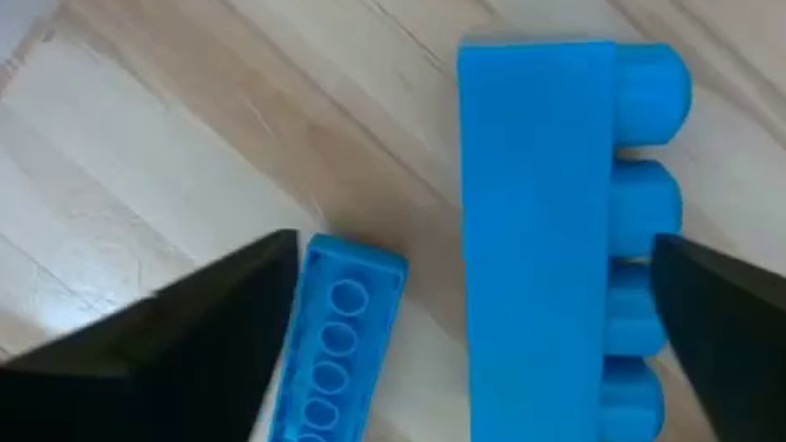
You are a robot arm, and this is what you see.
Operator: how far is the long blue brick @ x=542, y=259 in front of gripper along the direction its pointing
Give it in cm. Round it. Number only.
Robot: 3
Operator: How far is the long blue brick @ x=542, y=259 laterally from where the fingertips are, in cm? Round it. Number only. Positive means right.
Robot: 2
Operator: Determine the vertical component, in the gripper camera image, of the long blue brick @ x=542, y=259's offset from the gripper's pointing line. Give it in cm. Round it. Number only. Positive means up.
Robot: -2
